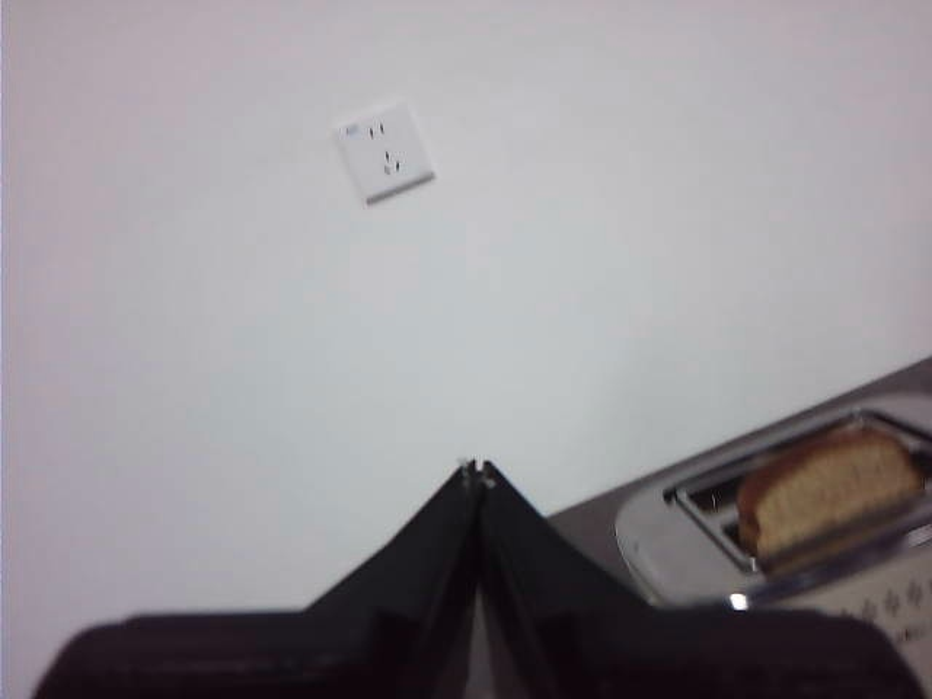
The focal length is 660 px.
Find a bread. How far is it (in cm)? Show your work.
Position in the image: (846, 474)
Opposite edges: (803, 442), (838, 524)
Size in the image = √((838 − 803)² + (524 − 442)²) = 89 px
True size ≈ 5.0 cm
Distance = focal length × true size ÷ size in the image = 660 × 5.0 ÷ 89 = 37.1 cm
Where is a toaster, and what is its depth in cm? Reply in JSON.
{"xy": [865, 571], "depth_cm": 35.4}
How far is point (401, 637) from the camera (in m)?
0.07
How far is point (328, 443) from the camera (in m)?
0.81
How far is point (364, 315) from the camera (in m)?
0.78
